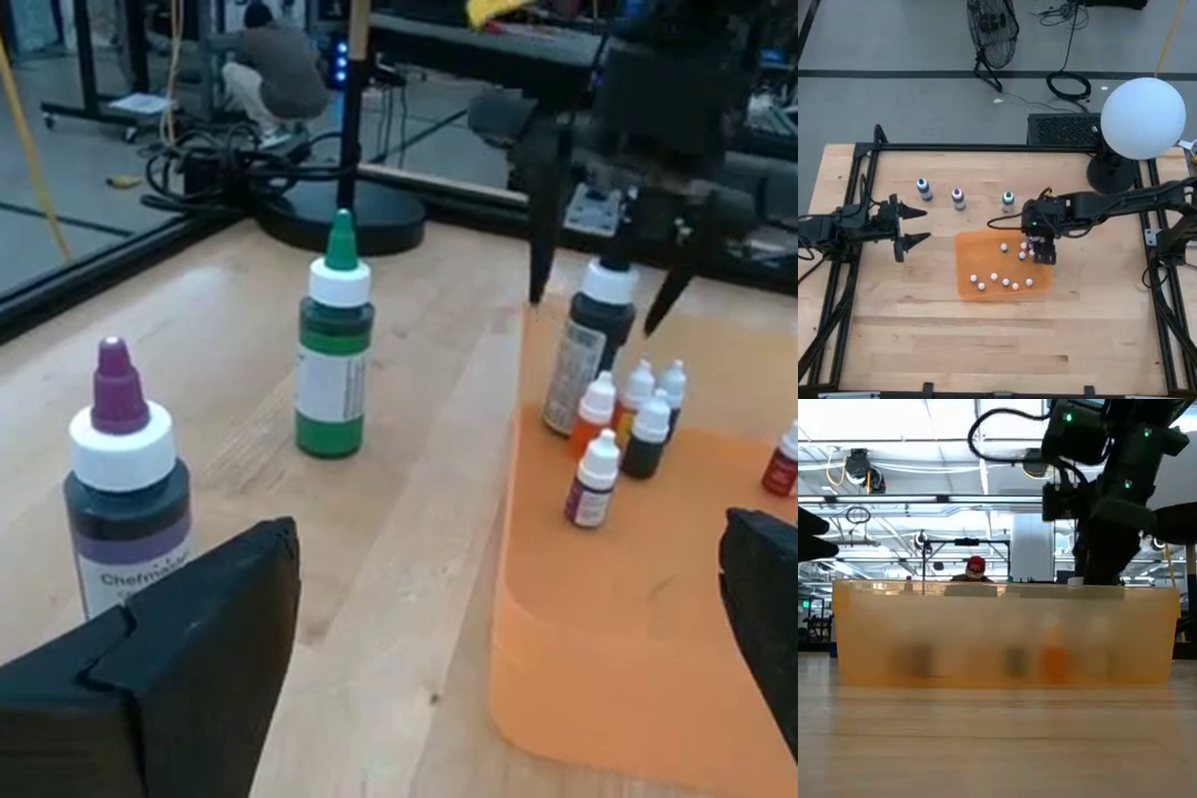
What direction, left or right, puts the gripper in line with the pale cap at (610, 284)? right
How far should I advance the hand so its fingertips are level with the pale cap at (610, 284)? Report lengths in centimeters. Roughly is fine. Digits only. 26
